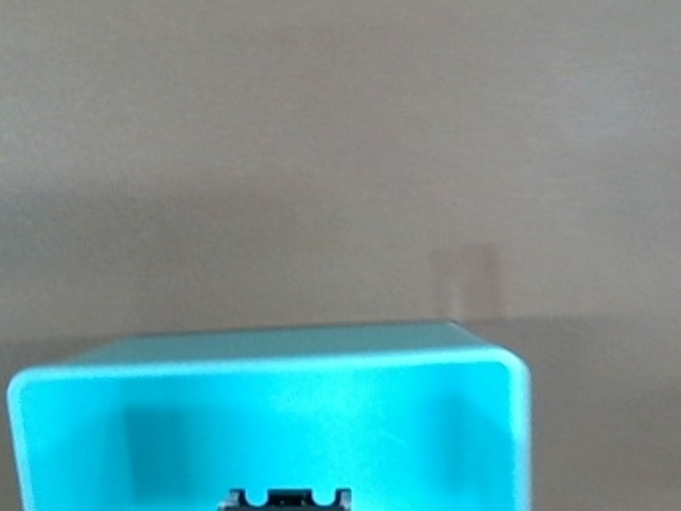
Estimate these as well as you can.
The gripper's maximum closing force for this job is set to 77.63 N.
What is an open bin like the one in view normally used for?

It is normally used for holding, sorting or storing items.

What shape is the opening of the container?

Rectangular with rounded corners

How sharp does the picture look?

Soft, slightly blurry and grainy

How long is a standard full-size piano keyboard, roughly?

A standard 88-key piano keyboard is roughly 1.2 metres long.

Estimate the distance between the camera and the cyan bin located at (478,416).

26.0 cm

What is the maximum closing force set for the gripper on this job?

The maximum closing force is set to 77.63 N.

